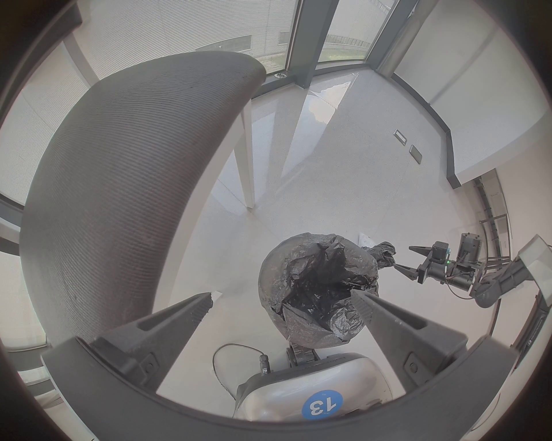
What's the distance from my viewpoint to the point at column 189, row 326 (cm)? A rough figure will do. 6 cm
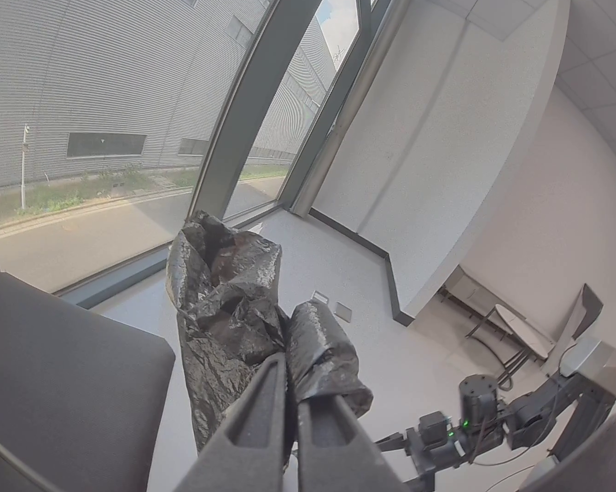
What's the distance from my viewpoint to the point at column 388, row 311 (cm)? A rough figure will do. 180 cm
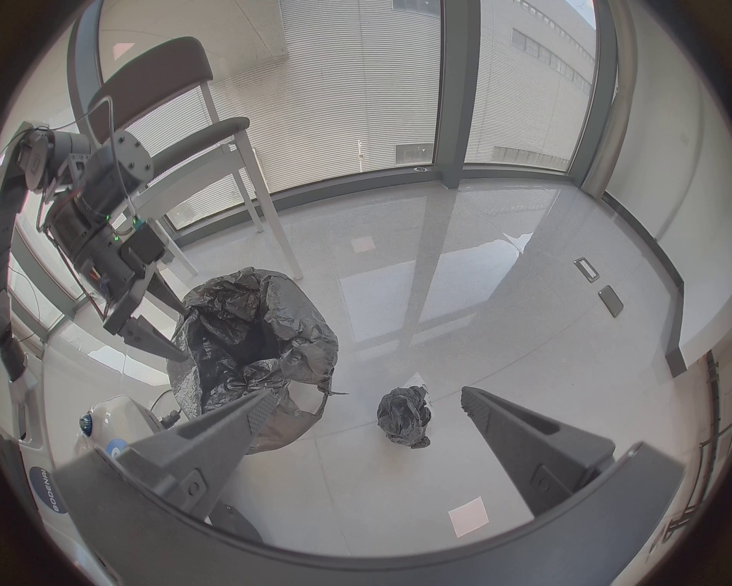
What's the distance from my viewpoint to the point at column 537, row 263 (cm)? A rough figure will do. 57 cm
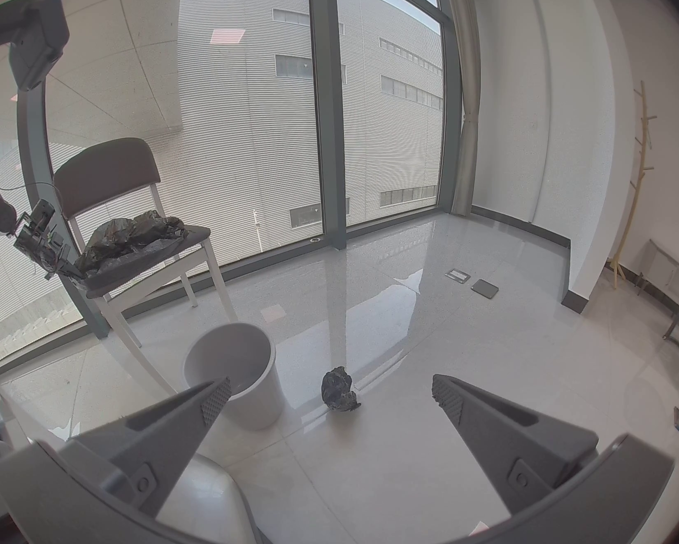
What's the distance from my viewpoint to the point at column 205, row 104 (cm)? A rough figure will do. 73 cm
